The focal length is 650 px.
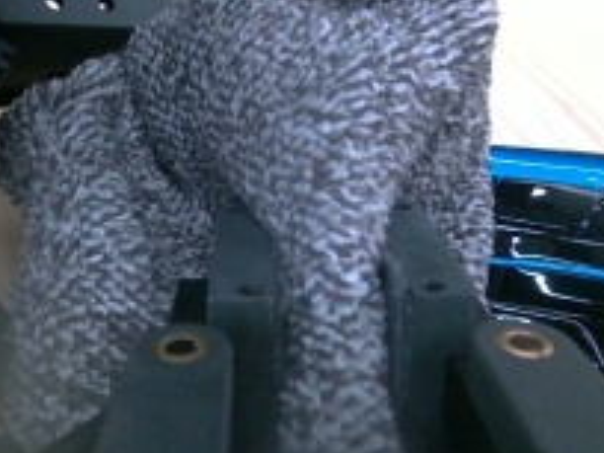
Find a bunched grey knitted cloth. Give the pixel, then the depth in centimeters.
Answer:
(294, 105), 8.0 centimeters

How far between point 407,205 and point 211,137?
0.094 feet

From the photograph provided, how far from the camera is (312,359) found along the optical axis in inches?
2.92

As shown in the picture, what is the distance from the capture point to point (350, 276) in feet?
0.249

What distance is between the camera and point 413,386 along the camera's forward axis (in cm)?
7.2

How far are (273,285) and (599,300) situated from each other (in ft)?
0.224

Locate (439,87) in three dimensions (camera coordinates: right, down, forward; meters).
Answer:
(0.018, -0.018, 0.084)

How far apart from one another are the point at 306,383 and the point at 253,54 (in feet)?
0.138

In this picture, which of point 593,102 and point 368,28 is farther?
point 593,102

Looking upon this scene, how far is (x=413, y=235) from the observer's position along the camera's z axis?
81 millimetres

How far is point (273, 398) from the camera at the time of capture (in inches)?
2.77

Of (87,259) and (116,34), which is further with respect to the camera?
(116,34)

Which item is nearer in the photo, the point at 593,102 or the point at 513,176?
the point at 513,176

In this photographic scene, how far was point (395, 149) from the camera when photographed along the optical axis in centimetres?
8.0

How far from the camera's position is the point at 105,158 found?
9.1cm

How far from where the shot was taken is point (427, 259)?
7.6 cm

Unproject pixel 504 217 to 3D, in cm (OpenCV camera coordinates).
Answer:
(3.7, -0.2, 12.0)
